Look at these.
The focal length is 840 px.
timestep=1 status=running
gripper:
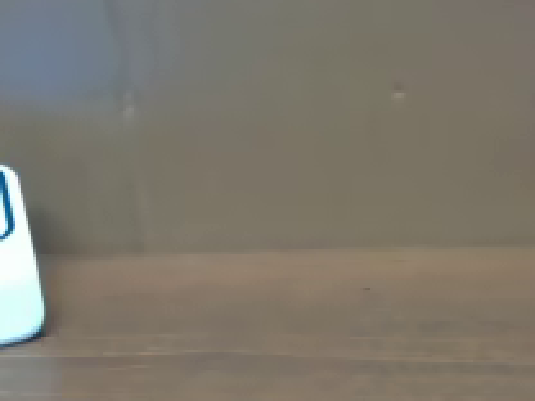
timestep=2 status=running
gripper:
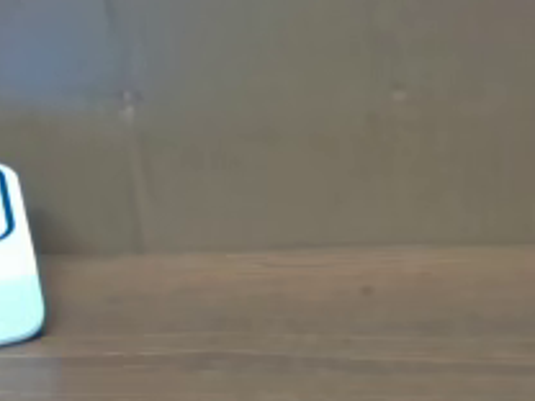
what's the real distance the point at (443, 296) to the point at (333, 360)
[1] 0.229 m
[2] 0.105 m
[2]
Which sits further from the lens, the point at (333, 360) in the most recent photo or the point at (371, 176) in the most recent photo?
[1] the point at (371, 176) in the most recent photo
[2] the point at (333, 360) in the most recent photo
[1]
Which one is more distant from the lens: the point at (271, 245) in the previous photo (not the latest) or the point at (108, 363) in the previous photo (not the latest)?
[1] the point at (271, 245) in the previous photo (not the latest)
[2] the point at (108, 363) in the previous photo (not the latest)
[1]
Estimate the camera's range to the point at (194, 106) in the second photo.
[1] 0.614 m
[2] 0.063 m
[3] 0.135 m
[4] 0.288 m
[1]
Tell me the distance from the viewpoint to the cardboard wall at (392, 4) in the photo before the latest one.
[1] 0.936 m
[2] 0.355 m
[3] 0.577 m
[3]
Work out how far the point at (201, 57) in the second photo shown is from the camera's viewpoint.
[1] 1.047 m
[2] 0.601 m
[2]
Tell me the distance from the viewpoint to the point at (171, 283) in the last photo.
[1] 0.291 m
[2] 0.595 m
[2]
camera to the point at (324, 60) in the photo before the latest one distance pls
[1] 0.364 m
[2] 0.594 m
[2]
